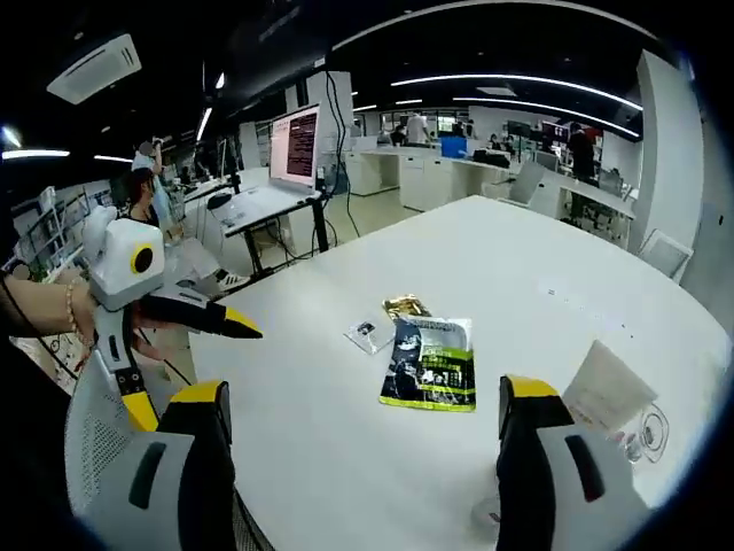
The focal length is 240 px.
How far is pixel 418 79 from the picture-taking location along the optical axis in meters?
3.737

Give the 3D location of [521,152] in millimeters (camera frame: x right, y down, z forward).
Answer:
(3246, -2556, 3741)

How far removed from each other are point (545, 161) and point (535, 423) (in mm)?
4319

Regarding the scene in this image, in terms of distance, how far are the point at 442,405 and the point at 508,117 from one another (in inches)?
231.28

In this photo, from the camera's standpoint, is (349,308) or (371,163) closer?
(349,308)

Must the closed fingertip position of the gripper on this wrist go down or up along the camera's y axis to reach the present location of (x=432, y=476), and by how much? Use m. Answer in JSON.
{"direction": "down", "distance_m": 0.149}

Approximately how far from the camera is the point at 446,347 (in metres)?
0.321

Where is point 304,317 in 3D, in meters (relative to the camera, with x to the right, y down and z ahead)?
(-0.102, 0.071, 0.408)

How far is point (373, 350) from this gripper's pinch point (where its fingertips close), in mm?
215

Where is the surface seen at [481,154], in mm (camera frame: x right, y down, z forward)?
(1284, -1332, 2191)

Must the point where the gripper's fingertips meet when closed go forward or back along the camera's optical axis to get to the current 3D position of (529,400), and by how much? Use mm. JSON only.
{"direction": "back", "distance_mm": 58}

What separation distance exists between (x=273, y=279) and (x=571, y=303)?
0.649m

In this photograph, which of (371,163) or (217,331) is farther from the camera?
(371,163)

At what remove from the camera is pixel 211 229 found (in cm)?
150.0

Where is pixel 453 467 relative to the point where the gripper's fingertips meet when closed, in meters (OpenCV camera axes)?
(0.083, 0.145, 0.054)

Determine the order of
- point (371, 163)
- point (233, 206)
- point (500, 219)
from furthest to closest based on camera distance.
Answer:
point (371, 163)
point (500, 219)
point (233, 206)

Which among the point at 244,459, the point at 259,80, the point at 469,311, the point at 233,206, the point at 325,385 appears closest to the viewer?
the point at 244,459

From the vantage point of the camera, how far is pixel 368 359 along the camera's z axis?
0.324 m

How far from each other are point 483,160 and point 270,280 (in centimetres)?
255.4

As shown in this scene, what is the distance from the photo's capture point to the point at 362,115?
4.600 m

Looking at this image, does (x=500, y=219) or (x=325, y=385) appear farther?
(x=500, y=219)

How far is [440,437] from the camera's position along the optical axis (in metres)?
0.215

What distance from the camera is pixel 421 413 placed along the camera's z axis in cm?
24.6

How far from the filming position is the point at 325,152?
12.798 feet

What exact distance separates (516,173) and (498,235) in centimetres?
170.3

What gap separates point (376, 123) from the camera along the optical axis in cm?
465.2

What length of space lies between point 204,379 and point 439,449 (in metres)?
0.342
